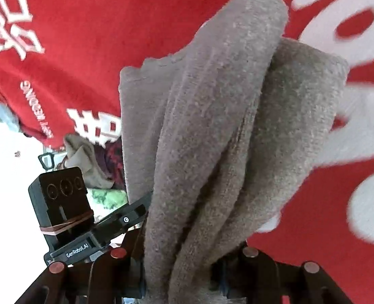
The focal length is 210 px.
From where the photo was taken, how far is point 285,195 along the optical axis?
0.083 m

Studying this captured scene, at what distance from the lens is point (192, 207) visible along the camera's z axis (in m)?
0.079

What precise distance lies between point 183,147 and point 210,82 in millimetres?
25

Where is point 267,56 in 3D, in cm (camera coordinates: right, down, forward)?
(2.9, -3.4, 6.5)

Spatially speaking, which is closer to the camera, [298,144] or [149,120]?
[298,144]

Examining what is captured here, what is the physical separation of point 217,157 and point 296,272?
67 millimetres

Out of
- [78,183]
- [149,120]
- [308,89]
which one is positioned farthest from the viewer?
[78,183]

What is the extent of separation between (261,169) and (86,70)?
1.300 ft

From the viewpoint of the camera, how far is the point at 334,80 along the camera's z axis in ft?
0.217

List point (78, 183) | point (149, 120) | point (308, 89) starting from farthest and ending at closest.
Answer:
1. point (78, 183)
2. point (149, 120)
3. point (308, 89)

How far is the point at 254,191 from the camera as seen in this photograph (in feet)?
0.279

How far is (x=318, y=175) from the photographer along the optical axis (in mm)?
153

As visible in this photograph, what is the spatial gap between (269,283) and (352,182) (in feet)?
0.383

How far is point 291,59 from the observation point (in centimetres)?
7.4

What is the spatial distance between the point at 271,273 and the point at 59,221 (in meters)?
0.202

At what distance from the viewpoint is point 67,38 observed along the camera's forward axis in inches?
10.42

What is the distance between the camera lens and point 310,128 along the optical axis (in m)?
0.074

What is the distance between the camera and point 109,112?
1.859 ft

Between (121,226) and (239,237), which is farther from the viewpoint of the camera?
(121,226)

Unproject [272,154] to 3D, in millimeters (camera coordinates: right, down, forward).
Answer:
(35, 1, 82)

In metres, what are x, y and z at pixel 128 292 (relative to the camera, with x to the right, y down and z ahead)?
(-0.024, 0.058, 0.070)

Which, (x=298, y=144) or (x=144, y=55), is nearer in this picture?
(x=298, y=144)

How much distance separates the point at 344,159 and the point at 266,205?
0.335 feet
